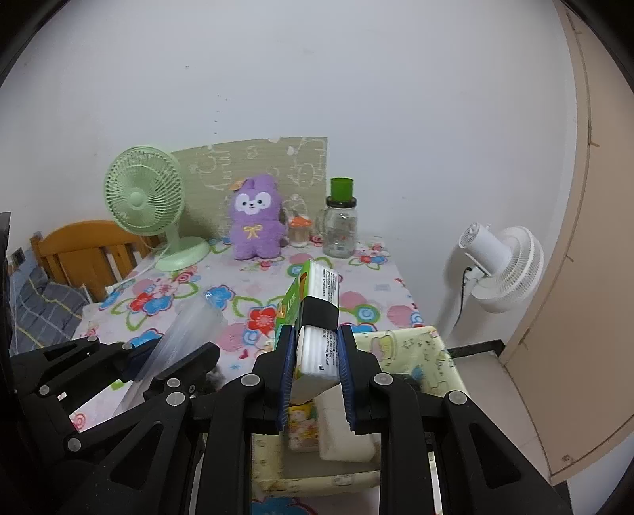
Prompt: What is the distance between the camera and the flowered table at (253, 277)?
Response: The flowered table at (253, 277) sits about 52.1 cm away.

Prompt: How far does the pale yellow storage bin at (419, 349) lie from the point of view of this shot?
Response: Roughly 26.6 cm from the viewpoint.

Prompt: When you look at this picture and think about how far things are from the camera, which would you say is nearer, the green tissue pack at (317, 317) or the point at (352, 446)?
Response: I'd say the green tissue pack at (317, 317).

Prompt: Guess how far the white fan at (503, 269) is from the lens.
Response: I'd say 54.2 cm.

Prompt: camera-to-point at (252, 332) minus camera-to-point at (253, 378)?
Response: The point at (252, 332) is 30.5 cm farther back.

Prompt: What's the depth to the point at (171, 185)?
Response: The depth is 42.6 cm.

